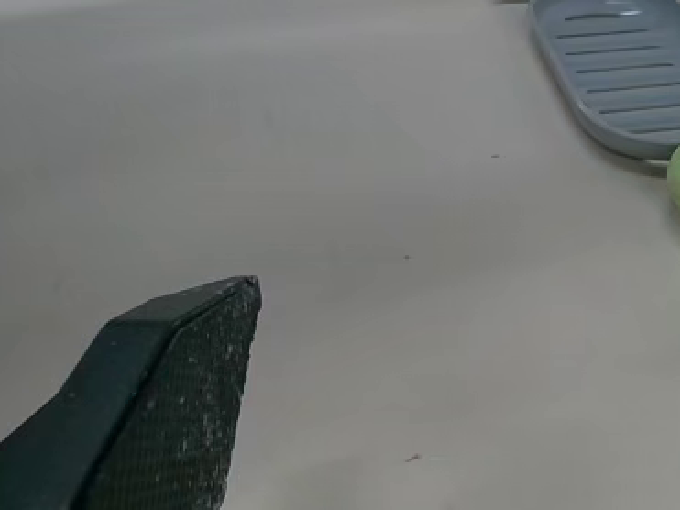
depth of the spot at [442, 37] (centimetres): 24.8
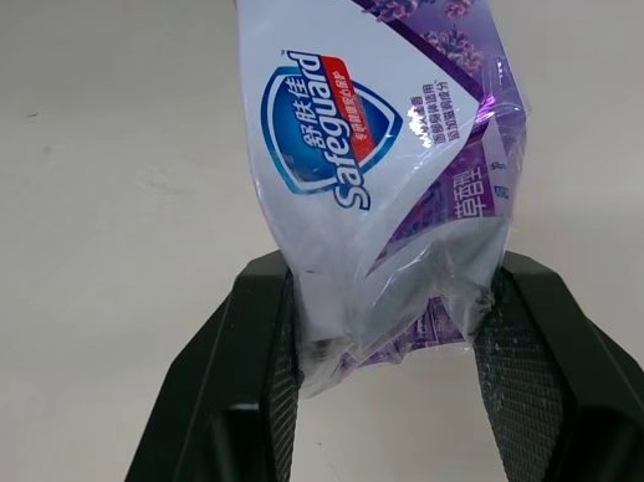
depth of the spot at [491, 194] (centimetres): 8.2
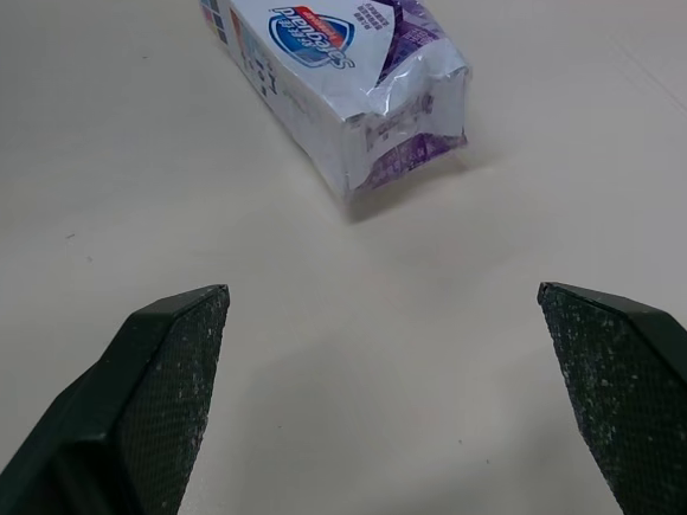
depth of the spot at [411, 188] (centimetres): 18.7
